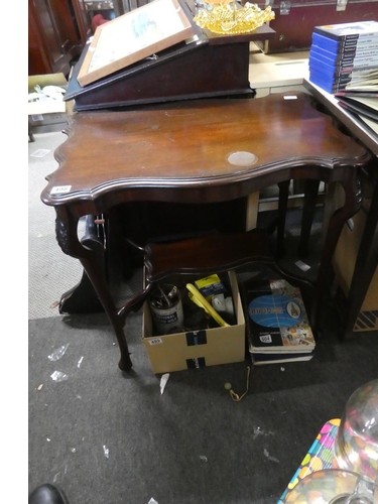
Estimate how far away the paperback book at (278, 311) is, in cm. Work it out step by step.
Opposite edges: (278, 279), (278, 353)
Real size ≈ 26.3 cm
Size in pixels = 353 - 279 = 74 px
Focal length ≈ 360 px
Distance from the camera = focal length · real size / size in pixels = 360 · 26.3 / 74 = 127.9 cm
